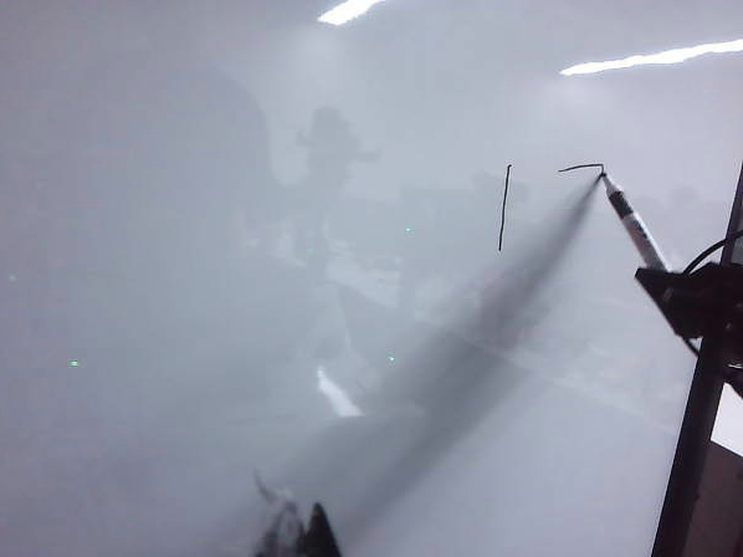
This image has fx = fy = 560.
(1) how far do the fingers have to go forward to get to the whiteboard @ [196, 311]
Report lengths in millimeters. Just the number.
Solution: 268
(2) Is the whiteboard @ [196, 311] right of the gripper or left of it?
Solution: left
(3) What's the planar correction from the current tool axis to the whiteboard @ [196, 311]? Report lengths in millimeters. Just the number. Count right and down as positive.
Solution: [-102, 115]
